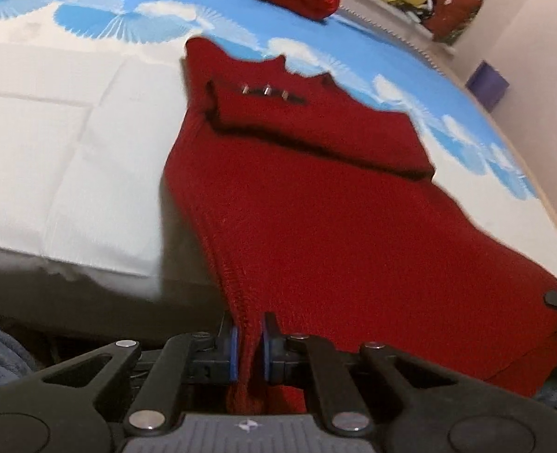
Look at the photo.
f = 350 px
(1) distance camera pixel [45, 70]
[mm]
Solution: 356 millimeters or so.
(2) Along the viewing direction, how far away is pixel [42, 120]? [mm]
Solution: Its depth is about 309 millimeters.
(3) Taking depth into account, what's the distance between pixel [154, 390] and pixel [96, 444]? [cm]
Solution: Roughly 2 centimeters in a straight line.
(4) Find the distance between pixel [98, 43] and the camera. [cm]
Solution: Looks like 44 centimeters.
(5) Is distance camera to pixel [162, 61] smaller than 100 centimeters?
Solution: Yes
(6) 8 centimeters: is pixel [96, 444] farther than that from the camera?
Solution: No
